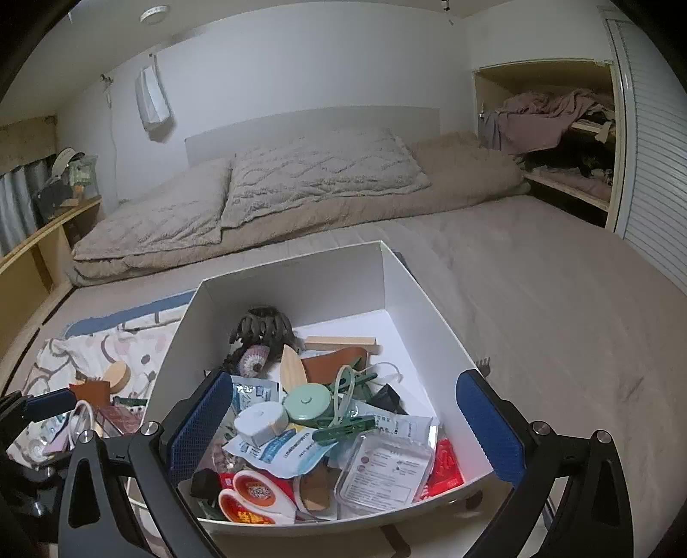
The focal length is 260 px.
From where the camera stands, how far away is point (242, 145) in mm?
926

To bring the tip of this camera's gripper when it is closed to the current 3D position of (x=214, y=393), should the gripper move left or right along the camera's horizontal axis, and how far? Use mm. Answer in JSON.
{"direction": "left", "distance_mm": 53}

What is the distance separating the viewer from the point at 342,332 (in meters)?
0.38

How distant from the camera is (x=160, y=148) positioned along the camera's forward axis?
0.83 m

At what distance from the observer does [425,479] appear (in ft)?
0.60

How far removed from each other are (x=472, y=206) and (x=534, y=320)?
0.59 m

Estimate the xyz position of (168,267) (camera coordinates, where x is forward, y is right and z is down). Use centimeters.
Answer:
(71.3, -57.2, -9.1)

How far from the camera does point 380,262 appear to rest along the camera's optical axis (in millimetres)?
368

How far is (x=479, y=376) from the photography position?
0.316ft

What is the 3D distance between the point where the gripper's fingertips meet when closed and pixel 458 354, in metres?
0.10

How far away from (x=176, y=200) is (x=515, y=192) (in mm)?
1266

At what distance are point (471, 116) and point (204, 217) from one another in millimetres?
1287

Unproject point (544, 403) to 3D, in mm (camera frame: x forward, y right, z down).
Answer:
(236, 241, 131)

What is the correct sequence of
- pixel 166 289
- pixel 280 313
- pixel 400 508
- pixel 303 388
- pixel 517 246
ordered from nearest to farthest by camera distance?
pixel 400 508, pixel 303 388, pixel 280 313, pixel 517 246, pixel 166 289

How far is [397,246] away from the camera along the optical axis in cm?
62.3

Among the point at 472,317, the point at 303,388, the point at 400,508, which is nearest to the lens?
the point at 400,508

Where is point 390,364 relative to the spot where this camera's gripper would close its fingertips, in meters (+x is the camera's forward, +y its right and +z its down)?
(0.176, 0.052, 0.045)

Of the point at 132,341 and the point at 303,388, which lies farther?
the point at 132,341

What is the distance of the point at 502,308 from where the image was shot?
392 millimetres

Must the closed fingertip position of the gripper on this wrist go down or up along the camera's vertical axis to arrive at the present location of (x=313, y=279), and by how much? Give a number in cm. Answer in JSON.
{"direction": "up", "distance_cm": 5.9}

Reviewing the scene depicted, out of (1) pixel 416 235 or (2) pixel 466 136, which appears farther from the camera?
(2) pixel 466 136

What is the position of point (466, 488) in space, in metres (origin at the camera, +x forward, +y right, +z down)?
(0.112, 0.070, 0.112)

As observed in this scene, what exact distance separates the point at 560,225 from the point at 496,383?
2.275 ft

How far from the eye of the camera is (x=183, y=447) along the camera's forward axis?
6.2 centimetres

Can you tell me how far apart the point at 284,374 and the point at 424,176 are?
785 millimetres

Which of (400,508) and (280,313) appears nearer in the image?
(400,508)

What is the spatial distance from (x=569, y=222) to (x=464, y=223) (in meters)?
0.41
